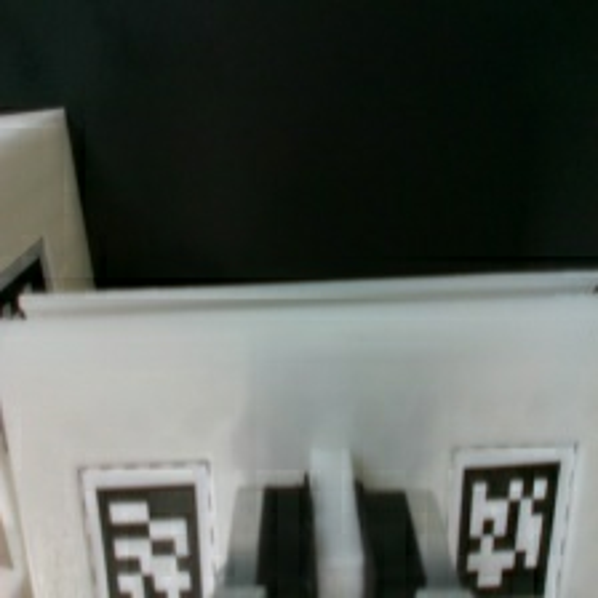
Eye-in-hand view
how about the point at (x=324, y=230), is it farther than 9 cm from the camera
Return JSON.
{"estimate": true}
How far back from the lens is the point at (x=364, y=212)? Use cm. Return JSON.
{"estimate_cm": 12.3}
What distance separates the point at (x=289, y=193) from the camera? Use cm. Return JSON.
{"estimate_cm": 12.5}
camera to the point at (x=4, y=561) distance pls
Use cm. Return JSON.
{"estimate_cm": 11.0}
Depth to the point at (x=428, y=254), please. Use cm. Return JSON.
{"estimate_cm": 12.3}
